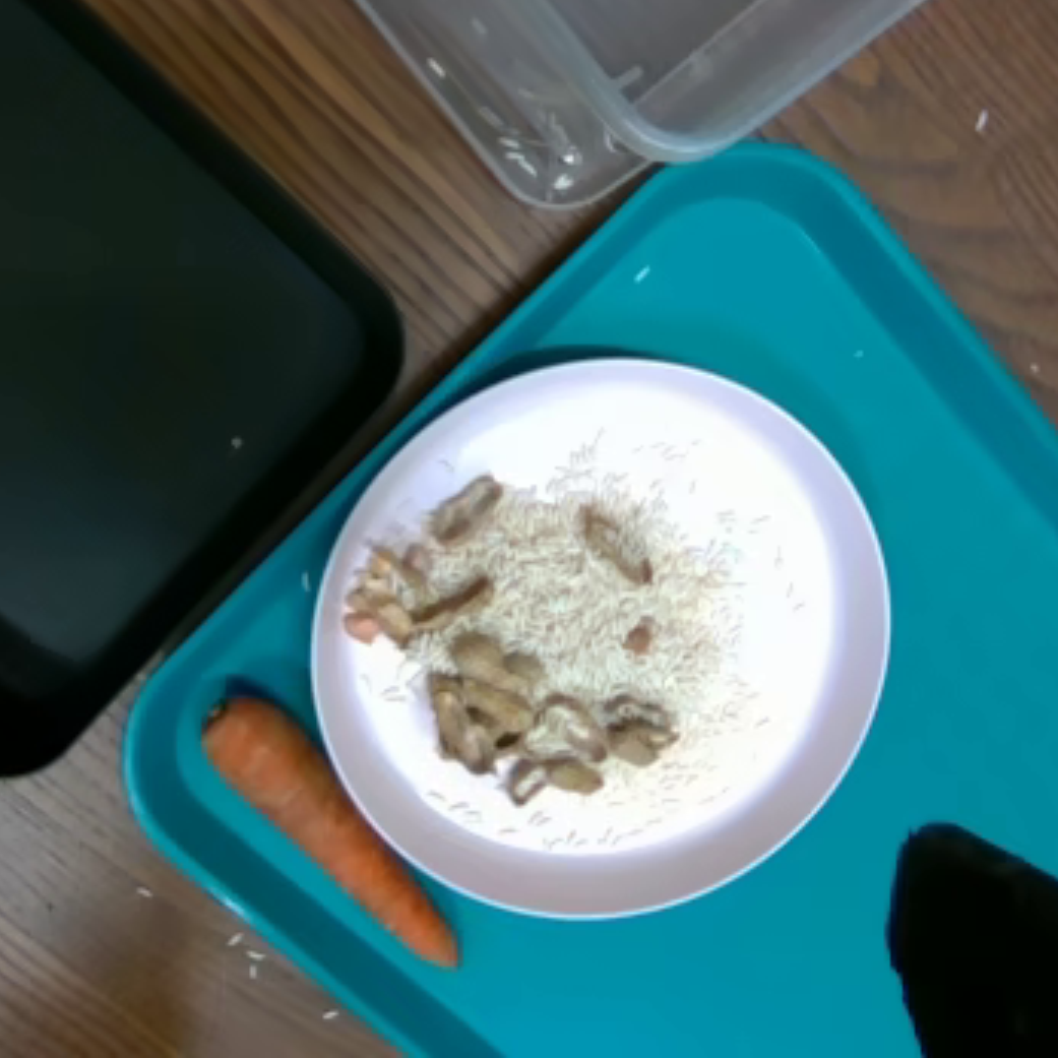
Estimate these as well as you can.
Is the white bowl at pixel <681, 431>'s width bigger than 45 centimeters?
No.
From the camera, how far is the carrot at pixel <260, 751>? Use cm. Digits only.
30.3
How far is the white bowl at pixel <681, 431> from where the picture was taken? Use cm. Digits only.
31.7
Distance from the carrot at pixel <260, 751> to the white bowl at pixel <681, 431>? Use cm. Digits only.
16.6
